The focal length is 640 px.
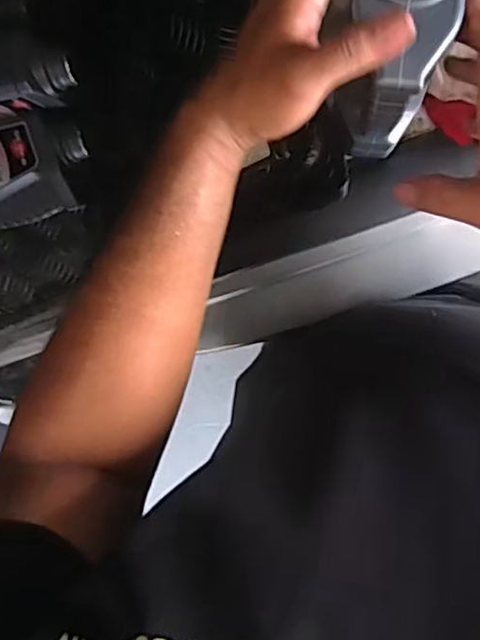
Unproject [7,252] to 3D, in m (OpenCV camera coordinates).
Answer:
(-0.273, -0.084, 0.758)

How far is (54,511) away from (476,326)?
10.36 inches

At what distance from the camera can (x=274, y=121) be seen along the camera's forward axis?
13.26 inches

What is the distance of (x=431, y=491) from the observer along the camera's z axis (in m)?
0.279

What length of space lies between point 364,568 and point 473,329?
0.659 feet

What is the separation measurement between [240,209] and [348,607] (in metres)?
0.387

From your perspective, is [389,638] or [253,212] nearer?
[389,638]

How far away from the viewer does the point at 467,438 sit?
305 millimetres

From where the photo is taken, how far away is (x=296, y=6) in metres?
0.323

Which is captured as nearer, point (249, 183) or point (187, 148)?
point (187, 148)

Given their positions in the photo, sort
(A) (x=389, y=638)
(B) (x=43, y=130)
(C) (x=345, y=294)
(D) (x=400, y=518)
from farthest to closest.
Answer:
(B) (x=43, y=130)
(C) (x=345, y=294)
(D) (x=400, y=518)
(A) (x=389, y=638)

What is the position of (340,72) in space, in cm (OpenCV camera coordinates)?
(5.1, -12.6, 30.6)

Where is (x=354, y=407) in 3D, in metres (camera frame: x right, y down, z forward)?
(0.057, 0.041, 0.328)

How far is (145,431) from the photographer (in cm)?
40.0

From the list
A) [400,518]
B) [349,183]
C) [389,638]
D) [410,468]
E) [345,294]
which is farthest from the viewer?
[345,294]

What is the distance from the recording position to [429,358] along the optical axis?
360mm

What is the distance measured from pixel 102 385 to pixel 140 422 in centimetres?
3.6

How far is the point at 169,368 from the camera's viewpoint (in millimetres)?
397

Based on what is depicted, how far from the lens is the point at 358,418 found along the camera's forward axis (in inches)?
12.65

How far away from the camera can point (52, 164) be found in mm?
681

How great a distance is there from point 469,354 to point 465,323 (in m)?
0.046

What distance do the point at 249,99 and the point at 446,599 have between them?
243 mm

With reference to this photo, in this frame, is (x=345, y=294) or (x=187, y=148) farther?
(x=345, y=294)
